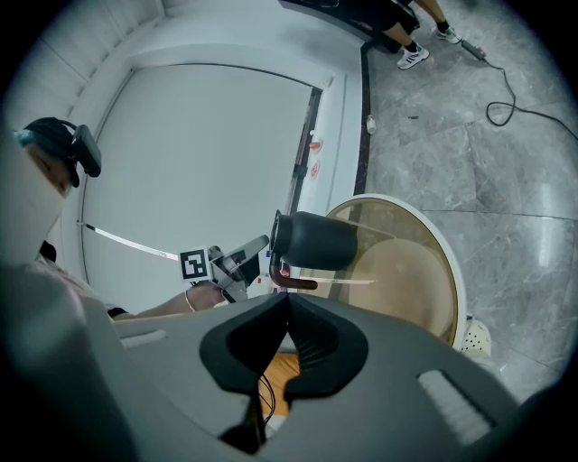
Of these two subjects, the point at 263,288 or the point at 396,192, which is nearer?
the point at 396,192

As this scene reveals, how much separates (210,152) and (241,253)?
92.5 centimetres

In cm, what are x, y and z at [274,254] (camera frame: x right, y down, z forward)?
(-3.2, 5.7, 28.6)

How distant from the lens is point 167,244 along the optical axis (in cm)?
80.6

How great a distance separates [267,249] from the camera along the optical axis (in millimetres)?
978

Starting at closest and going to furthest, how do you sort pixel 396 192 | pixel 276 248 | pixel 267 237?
pixel 276 248 → pixel 267 237 → pixel 396 192

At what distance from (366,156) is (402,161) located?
311mm

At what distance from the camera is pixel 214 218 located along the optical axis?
0.88 m

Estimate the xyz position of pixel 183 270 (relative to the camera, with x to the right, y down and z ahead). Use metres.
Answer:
(-0.194, 0.078, 0.210)

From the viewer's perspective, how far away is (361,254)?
0.30m

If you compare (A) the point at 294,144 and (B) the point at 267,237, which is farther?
(A) the point at 294,144

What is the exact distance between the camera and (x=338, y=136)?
798 millimetres

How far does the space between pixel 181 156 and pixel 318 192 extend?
995 millimetres

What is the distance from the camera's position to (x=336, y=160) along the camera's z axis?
81.3 cm

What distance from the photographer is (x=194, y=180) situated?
0.81 meters

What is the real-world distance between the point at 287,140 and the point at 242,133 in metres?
0.34

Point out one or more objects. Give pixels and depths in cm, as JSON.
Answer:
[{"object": "teapot", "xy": [316, 241], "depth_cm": 28.0}]

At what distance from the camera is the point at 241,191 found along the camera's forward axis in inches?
35.48
